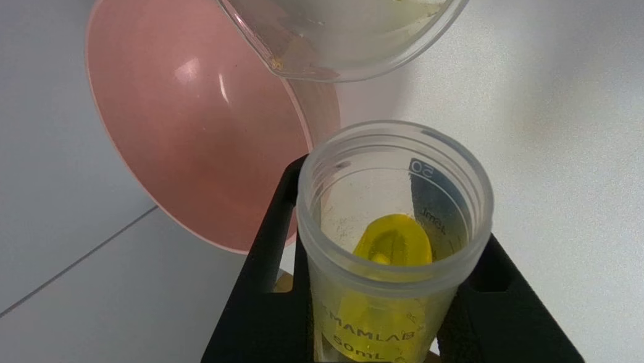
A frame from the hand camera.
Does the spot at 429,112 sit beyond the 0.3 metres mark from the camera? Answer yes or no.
no

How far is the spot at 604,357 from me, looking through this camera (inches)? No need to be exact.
10 inches

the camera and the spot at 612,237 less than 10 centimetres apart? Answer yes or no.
no

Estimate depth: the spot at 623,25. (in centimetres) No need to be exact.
16 centimetres

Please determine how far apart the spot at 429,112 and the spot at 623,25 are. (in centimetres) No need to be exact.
9 centimetres

